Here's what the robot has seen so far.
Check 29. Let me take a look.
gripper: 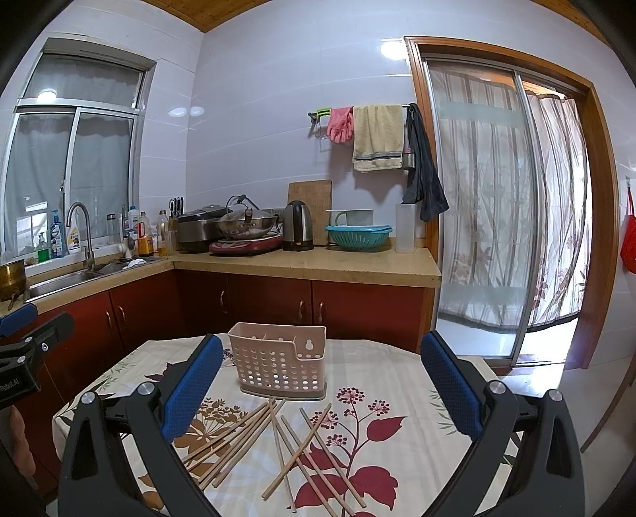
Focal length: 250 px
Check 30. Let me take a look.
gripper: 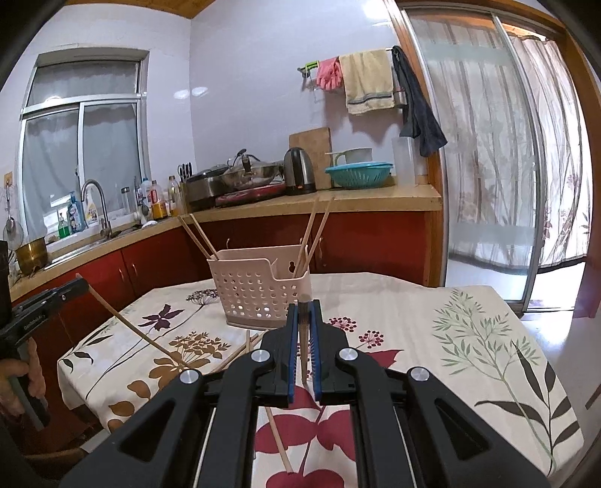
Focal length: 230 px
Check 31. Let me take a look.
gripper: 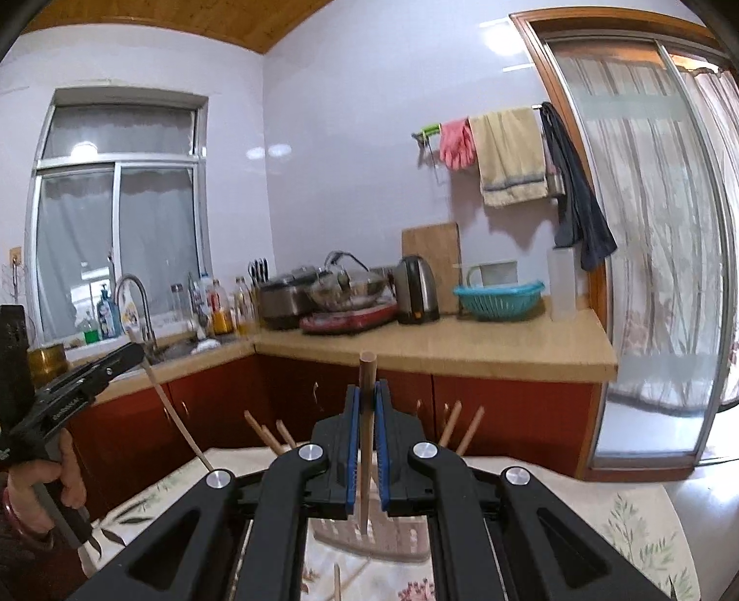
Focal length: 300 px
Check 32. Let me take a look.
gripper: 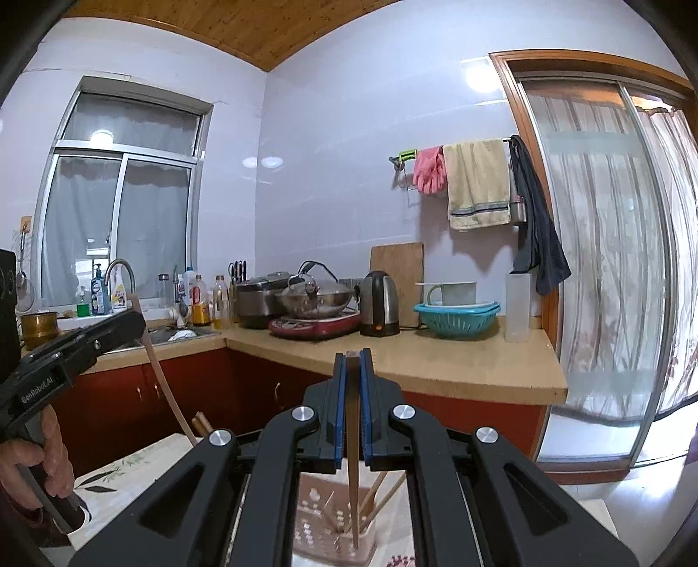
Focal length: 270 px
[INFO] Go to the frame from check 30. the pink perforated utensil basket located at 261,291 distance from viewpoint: 38.7 cm
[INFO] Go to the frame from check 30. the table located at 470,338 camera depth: 28.2 cm
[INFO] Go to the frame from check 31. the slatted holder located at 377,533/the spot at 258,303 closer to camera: The slatted holder located at 377,533
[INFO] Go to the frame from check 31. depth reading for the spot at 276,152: 168.4 cm
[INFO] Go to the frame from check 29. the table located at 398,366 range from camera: 53.3 cm
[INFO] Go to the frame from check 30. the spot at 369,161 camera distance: 86.5 cm
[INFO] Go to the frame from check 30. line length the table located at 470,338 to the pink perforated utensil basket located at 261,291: 36.5 cm
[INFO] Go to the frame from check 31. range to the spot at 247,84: 160.7 cm
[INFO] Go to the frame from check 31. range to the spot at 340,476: 7.1 cm
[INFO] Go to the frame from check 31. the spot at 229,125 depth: 153.4 cm
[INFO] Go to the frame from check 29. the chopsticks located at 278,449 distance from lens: 30.8 cm
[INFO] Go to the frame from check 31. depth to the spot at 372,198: 132.4 cm
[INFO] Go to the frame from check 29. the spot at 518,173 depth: 104.1 cm
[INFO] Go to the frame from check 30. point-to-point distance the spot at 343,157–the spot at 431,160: 42.3 cm
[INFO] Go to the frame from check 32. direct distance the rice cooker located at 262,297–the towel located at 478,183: 99.3 cm
